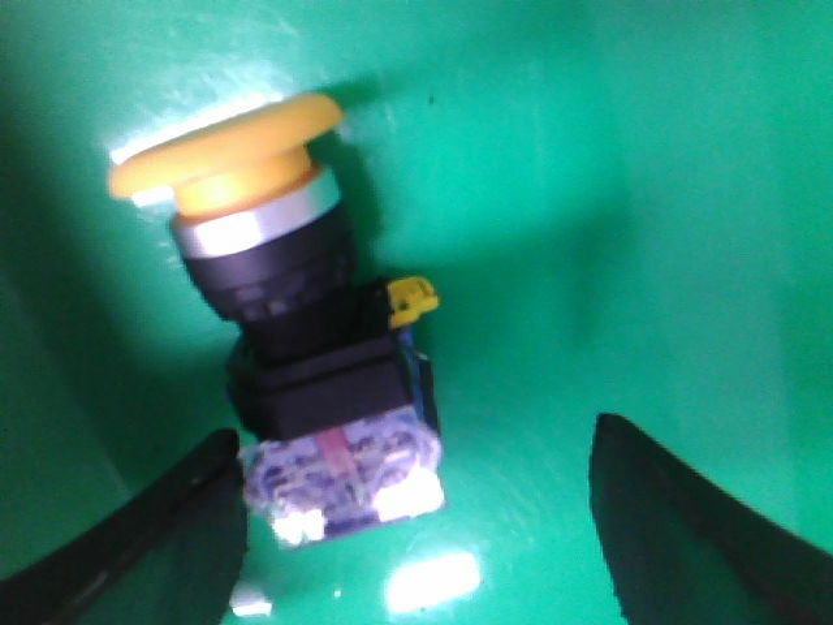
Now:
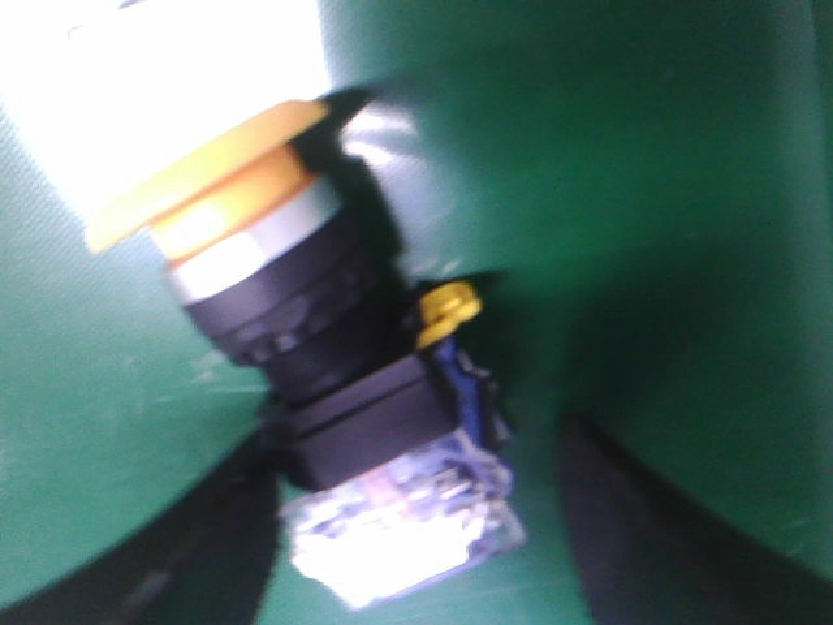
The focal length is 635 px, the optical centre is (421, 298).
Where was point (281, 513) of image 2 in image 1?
on the gripper
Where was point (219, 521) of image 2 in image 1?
on the gripper
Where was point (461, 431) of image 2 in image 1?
moved
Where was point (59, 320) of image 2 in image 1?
out of view
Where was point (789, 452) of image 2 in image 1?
out of view
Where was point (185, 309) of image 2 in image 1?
moved
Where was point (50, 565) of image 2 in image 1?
out of view
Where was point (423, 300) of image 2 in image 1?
moved
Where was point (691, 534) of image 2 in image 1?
on the gripper
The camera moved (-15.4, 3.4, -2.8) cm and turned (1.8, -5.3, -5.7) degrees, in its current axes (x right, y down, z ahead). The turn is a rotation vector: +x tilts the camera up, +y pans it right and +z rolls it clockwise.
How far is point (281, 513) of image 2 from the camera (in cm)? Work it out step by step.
In image 1: it moves with the camera, so can't triangulate
Depth by eye: about 9.5 cm
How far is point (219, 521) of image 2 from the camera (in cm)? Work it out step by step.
In image 1: it moves with the camera, so can't triangulate
Depth by eye: about 8.3 cm
